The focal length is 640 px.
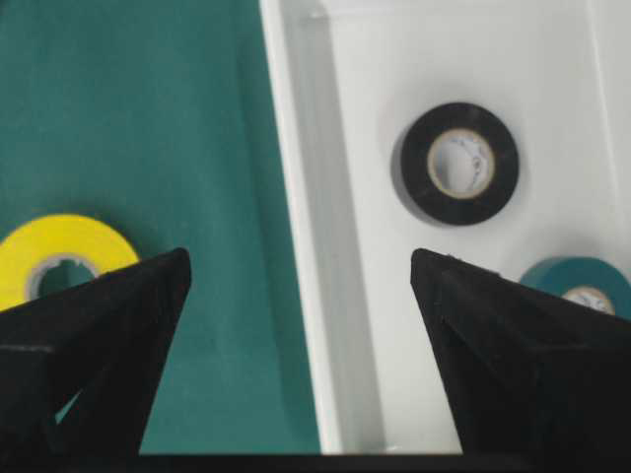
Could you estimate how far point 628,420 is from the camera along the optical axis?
78 mm

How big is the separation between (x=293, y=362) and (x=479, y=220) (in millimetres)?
126

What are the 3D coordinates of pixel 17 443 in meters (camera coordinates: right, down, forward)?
(-0.039, 0.026, 0.086)

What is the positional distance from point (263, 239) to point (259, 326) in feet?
0.15

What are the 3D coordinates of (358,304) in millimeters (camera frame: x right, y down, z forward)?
(26, 32, 351)

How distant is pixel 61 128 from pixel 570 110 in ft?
0.94

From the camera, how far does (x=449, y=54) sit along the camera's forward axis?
0.36 metres

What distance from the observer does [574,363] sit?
0.276 feet

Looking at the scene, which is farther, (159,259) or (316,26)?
(316,26)

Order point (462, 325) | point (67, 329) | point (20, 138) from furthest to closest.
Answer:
point (20, 138) → point (462, 325) → point (67, 329)

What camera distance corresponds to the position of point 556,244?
37.3cm

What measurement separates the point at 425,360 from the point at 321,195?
4.26 inches

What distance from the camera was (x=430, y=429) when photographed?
0.36 metres

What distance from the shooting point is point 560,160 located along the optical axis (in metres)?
0.38

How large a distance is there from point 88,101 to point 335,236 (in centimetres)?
14.7

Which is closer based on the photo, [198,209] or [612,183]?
[198,209]

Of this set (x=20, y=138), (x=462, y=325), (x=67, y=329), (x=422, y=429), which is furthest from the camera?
(x=422, y=429)

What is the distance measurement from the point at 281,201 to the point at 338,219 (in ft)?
0.11

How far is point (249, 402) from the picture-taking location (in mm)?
340

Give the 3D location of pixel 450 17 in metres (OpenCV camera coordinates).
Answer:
(0.079, -0.130, 0.364)

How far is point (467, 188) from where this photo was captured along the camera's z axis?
1.142 feet

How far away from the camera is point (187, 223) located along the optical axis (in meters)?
0.34
